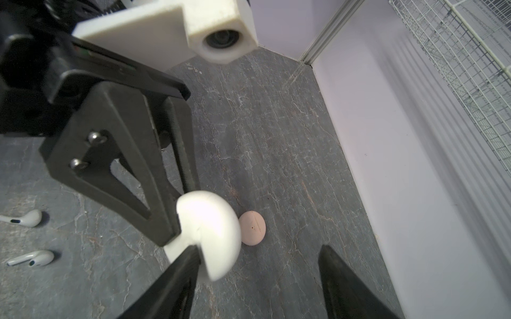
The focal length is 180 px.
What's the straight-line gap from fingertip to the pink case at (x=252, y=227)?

19.8 cm.

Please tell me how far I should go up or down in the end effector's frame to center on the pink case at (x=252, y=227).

Down 13.6 cm.

